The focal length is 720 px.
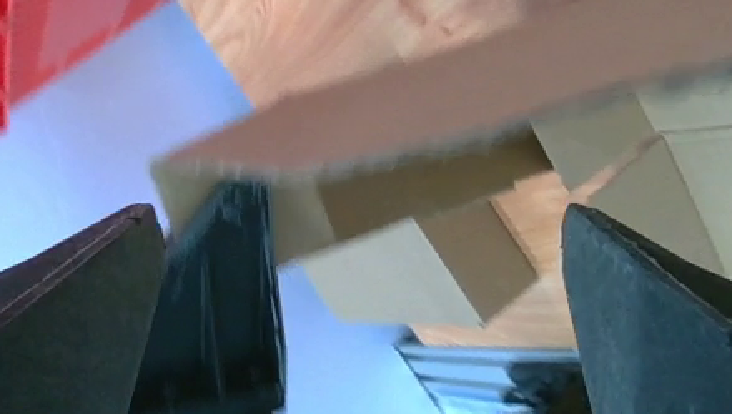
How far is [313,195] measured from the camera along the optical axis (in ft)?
0.900

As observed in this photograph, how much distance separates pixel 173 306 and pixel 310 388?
1.865 feet

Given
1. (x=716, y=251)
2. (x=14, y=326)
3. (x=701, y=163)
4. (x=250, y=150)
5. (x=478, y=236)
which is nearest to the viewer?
(x=14, y=326)

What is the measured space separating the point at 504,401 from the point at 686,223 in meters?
0.373

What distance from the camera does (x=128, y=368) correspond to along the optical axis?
0.431 feet

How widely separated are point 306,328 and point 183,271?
0.565 m

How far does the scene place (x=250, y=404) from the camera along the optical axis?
0.249m

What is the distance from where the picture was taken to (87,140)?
28.63 inches

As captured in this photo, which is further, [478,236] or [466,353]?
[466,353]

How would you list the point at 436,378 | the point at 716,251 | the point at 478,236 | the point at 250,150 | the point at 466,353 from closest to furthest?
the point at 250,150 → the point at 716,251 → the point at 478,236 → the point at 466,353 → the point at 436,378

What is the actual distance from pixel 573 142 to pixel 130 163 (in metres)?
0.523

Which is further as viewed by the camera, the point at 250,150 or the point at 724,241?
the point at 724,241

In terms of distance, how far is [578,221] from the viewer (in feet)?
0.454

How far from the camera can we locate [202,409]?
0.242 m

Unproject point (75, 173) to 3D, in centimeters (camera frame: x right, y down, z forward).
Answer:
(-29.4, -3.4, 71.9)

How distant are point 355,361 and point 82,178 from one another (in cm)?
35.4

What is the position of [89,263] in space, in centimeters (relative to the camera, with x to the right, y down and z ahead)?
(-4.3, 0.9, 11.2)

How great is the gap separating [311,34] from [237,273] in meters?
0.359

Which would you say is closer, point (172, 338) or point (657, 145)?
point (172, 338)

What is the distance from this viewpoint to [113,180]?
2.406ft

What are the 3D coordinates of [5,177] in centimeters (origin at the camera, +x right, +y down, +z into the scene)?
(-35.2, -3.0, 69.2)

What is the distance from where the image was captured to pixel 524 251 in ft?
1.746

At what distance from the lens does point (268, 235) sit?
0.257m
